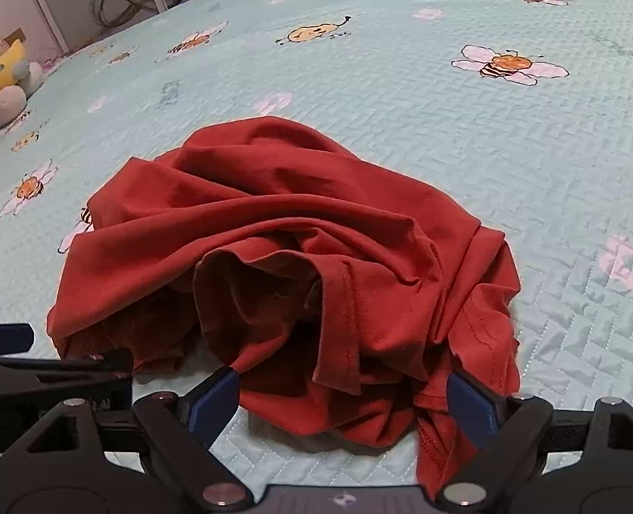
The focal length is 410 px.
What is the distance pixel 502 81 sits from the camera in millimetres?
431

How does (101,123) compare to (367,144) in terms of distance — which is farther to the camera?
(101,123)

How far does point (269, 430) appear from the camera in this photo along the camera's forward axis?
24.4 cm

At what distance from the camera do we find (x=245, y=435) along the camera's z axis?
0.806ft

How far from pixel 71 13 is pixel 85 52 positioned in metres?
1.064

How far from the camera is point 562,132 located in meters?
0.348

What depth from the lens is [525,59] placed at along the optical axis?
1.503 feet

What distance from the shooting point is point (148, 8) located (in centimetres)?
195.2

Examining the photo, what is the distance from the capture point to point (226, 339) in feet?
0.875

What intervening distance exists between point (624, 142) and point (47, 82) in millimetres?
1652

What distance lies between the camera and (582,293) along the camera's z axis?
0.794 feet

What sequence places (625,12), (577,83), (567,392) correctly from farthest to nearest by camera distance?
(625,12) > (577,83) > (567,392)

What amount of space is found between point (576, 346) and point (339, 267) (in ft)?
0.562

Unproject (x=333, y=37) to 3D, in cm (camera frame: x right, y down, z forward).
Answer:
(2.3, -37.2, 62.4)

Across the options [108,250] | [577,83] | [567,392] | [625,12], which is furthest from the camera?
[625,12]

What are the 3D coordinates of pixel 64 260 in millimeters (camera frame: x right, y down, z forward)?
(-310, 0, 436)

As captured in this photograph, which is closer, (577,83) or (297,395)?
(297,395)

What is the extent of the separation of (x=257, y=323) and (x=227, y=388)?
0.334 ft

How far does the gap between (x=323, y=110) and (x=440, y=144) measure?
0.522ft

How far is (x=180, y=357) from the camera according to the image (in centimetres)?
29.4

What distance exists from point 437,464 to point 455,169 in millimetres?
255

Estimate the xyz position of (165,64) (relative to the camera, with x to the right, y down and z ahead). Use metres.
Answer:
(-0.331, -0.415, 0.775)

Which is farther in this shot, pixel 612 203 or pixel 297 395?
pixel 612 203
